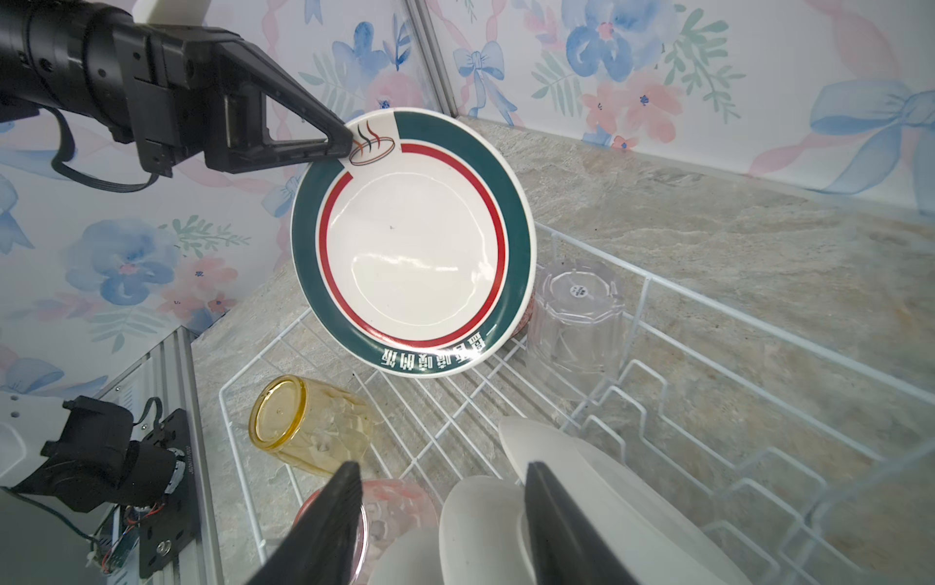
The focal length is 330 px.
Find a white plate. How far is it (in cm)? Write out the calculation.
Pixel: (414, 243)
Endpoints: (333, 336), (499, 153)
Size in the image = √((499 - 333)² + (336 - 153)²) = 247 px
Actual size ≈ 17.6 cm
Depth = focal length · actual size / size in the image = 330 · 17.6 / 247 = 23.5 cm
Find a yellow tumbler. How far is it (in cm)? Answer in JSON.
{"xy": [303, 425], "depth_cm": 28.1}
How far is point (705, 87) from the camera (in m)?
0.387
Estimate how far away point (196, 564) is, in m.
0.357
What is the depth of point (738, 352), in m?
0.291
